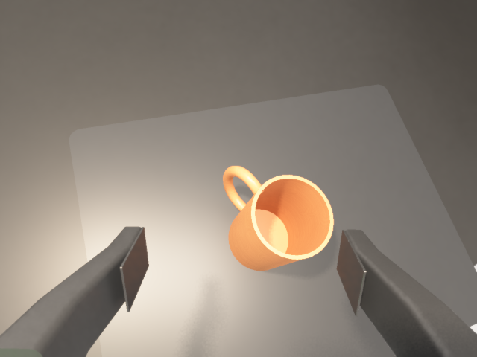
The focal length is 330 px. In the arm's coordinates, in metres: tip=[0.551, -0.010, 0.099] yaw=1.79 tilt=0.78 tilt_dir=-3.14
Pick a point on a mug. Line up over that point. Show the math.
Mug: pixel (278, 219)
Going straight down, the gripper lands at: (204, 275)
Error right in the image ≈ 0.078 m
Error up in the image ≈ 0.061 m
Image right, in the arm's axes = (cos(yaw), sin(yaw)) = (cos(1.79), sin(1.79)) = (-0.217, 0.976)
Image up, in the arm's axes = (-sin(yaw), cos(yaw)) = (-0.976, -0.217)
Move = error right × image right + error up × image up = 0.078 × (-0.217, 0.976) + 0.061 × (-0.976, -0.217) = (-0.076, 0.063) m
Goal = tip + move = (0.551, -0.010) + (-0.076, 0.063) = (0.475, 0.053) m
Distance to move = √((-0.076)² + 0.063²) = 0.099 m
Lined up to begin with (within 0.02 m)? 0.099 ≥ 0.02, so no
